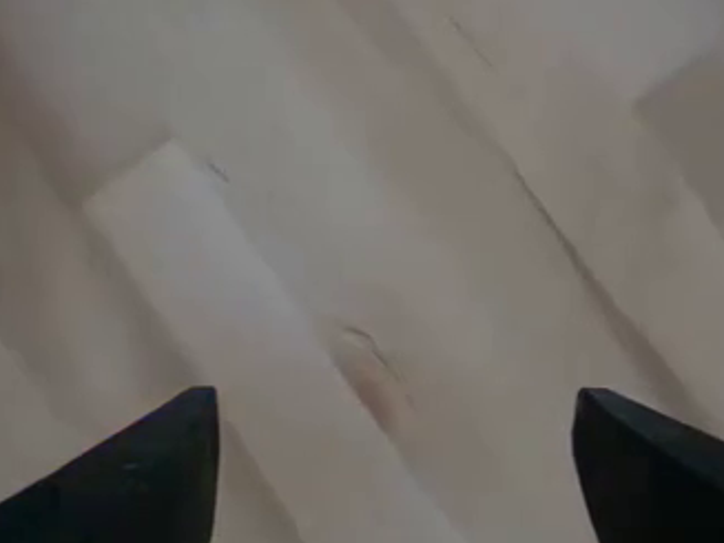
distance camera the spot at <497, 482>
About 0.248 m
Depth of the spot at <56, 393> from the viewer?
About 0.249 m
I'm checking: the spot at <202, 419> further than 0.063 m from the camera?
Yes
